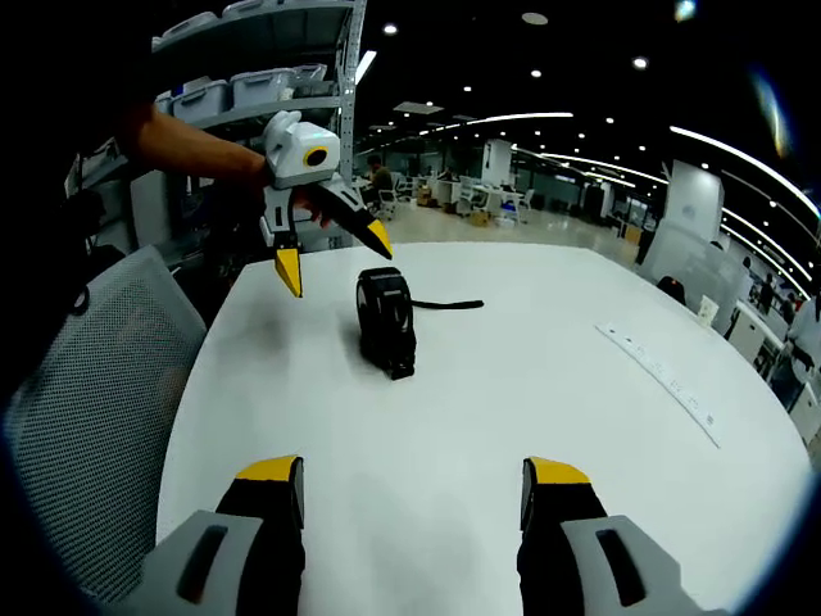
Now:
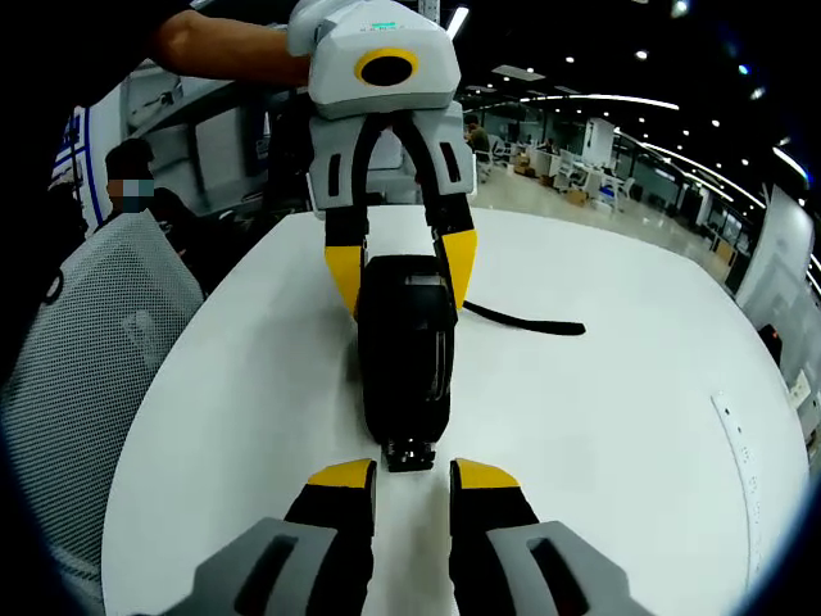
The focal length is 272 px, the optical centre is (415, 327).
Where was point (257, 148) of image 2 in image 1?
[182, 206]
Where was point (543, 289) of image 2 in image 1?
[454, 286]
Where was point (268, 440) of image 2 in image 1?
[310, 388]
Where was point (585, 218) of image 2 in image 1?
[490, 236]
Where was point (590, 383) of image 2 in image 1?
[496, 327]
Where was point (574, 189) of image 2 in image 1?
[476, 211]
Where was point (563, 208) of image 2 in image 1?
[468, 231]
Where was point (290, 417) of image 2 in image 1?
[320, 373]
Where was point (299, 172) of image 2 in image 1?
[237, 228]
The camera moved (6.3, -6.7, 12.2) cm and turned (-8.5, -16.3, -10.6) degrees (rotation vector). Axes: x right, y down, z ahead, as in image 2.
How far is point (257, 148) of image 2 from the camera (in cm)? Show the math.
Same point in image 1: (182, 206)
Lens distortion: too large to triangulate
Depth ≈ 173.4 cm
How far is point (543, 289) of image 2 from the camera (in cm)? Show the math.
Same point in image 1: (454, 286)
Lens distortion: too large to triangulate
Depth ≈ 28.6 cm
